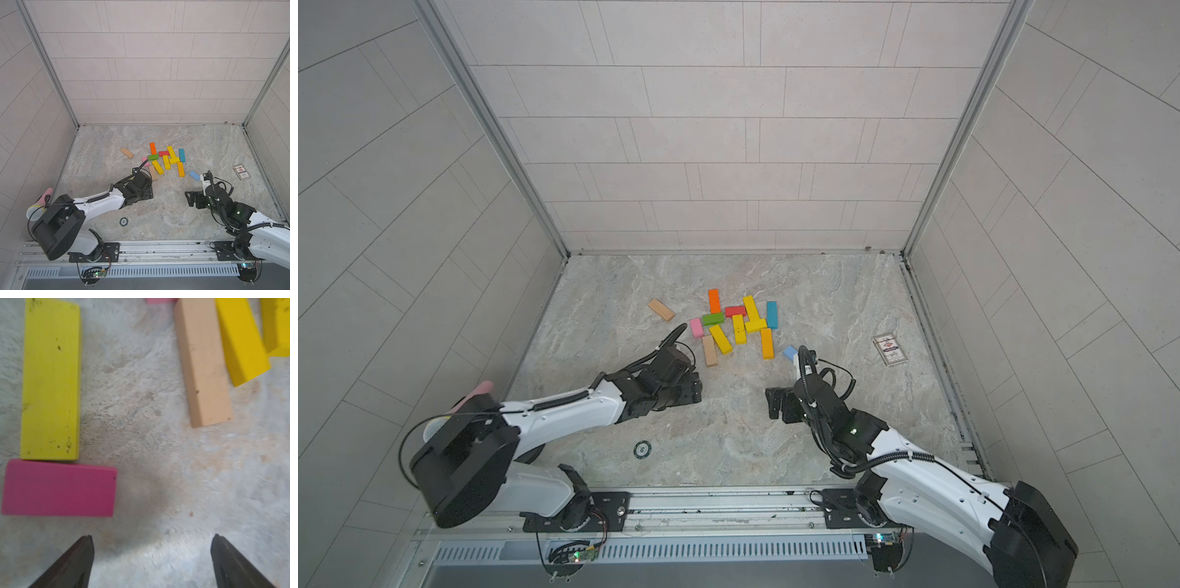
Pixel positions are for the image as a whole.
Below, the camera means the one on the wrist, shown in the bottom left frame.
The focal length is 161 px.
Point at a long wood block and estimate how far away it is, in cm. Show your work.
Pixel: (204, 363)
Edges: (181, 364), (223, 357)
Size in pixels = √((223 − 181)² + (364 − 357)²) = 43 px
Physical size ≈ 3.1 cm
Distance = focal length × physical size / size in pixels = 161 × 3.1 / 43 = 11.6 cm
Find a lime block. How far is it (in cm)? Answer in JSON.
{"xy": [51, 378], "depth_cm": 9.0}
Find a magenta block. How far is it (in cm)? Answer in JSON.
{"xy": [58, 488], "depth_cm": 9.0}
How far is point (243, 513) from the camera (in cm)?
13.9
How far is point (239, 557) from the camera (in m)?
0.07
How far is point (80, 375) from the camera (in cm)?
9.7
